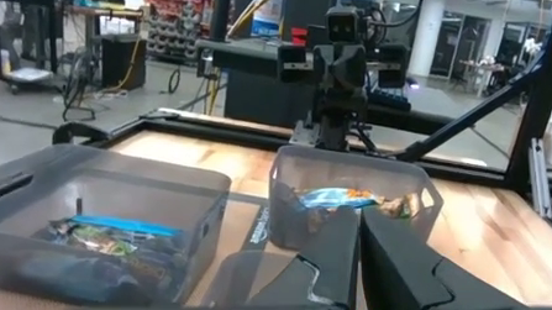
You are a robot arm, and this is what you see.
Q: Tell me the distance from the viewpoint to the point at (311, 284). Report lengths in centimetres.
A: 6 cm
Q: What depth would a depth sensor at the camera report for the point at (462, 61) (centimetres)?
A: 382 cm
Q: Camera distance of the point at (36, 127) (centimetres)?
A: 283 cm
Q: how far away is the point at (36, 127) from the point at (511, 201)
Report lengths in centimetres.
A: 294 cm
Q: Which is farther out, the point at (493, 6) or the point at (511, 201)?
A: the point at (493, 6)
